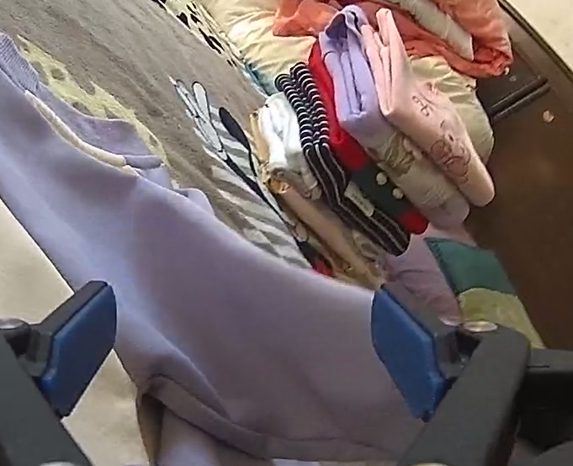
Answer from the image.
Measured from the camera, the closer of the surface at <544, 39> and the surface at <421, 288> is the surface at <421, 288>.
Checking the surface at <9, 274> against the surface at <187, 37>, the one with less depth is the surface at <9, 274>.
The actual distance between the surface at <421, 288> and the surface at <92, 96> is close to 682 millimetres.
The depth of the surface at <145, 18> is 618 millimetres.
